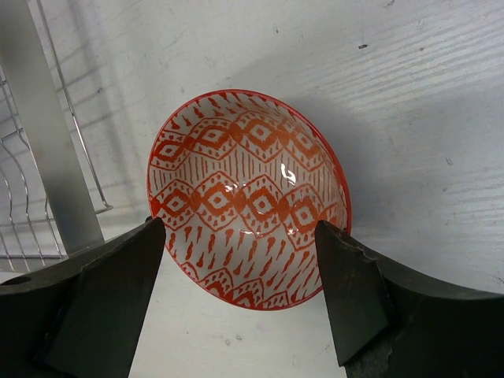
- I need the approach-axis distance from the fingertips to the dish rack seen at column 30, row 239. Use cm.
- ~13 centimeters
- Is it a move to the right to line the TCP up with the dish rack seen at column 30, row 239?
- no
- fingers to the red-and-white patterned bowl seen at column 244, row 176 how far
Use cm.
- ~6 centimeters
